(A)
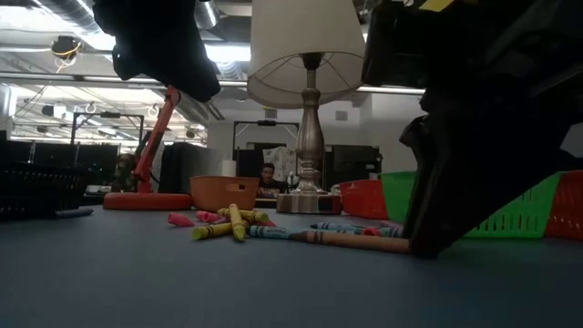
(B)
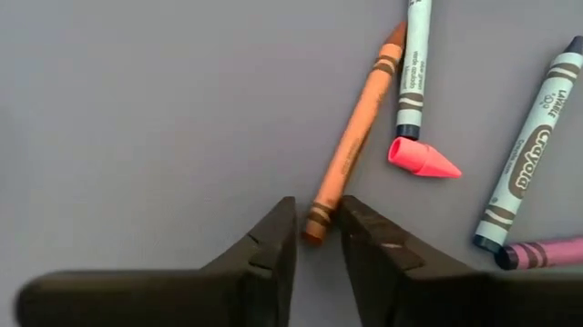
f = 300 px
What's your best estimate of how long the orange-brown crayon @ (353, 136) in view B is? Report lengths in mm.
93 mm.

